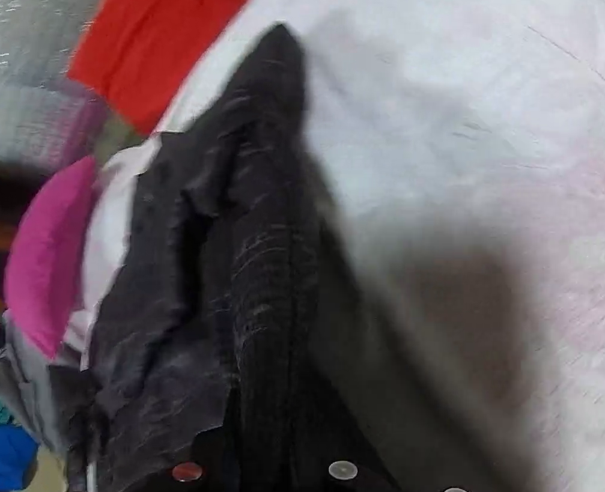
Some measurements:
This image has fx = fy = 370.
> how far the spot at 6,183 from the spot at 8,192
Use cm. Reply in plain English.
Straight-line distance, the spot at 6,183 to the spot at 8,192: 3.3 centimeters.
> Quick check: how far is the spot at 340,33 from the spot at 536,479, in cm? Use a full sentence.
As the crow flies, the spot at 340,33 to the spot at 536,479 is 33.4 centimeters.
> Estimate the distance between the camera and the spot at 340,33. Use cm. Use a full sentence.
The z-distance from the camera to the spot at 340,33 is 28.7 centimeters.
